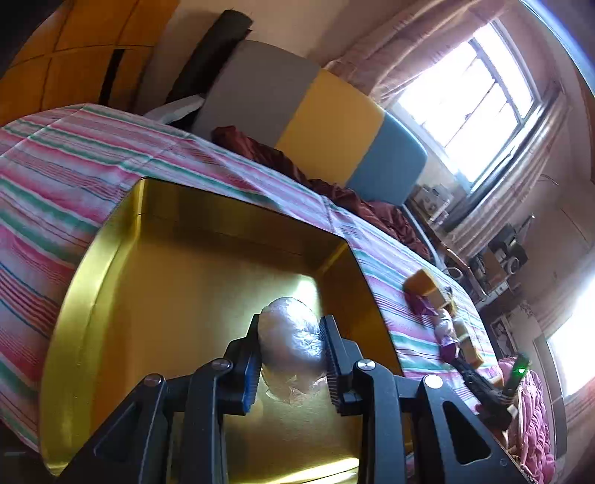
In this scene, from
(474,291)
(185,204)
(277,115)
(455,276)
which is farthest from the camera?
(474,291)

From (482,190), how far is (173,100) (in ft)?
7.277

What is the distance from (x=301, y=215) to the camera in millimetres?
398

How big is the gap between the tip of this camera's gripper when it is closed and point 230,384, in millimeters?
65

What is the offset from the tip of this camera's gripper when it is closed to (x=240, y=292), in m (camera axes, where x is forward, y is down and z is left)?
(0.098, -0.002, 0.052)

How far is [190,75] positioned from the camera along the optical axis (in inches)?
26.88

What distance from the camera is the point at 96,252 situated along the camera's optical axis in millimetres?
128

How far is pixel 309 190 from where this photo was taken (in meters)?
0.508

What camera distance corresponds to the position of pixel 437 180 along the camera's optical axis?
139.3 centimetres

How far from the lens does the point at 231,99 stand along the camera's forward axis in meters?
0.750

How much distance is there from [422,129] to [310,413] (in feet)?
5.420

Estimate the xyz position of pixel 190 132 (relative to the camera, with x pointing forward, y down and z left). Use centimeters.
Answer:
(79.6, -54.5, 43.2)

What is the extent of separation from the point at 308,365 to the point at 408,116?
1.580 m

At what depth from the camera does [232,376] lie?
72 millimetres

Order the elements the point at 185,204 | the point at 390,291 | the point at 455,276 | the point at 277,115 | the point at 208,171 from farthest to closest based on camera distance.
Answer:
the point at 455,276 → the point at 277,115 → the point at 390,291 → the point at 208,171 → the point at 185,204

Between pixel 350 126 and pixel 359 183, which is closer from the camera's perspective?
pixel 350 126

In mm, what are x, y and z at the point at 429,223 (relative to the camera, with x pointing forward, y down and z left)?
(1247, -229, -869)

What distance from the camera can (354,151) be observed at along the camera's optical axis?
94.0 cm

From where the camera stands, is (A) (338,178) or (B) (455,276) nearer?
(A) (338,178)

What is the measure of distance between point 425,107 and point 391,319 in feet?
4.978

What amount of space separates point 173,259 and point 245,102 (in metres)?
0.856

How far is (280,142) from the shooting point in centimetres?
88.3

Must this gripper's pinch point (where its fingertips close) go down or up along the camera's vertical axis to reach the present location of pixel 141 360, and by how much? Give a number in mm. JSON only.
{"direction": "down", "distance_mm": 41}

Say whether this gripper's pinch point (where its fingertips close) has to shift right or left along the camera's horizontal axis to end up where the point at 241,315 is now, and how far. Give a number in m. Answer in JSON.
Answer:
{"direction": "left", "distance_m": 0.049}

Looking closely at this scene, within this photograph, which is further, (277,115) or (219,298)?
(277,115)

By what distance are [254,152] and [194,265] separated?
0.418 meters

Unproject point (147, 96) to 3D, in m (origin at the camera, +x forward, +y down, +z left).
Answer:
(0.823, -0.903, 0.797)
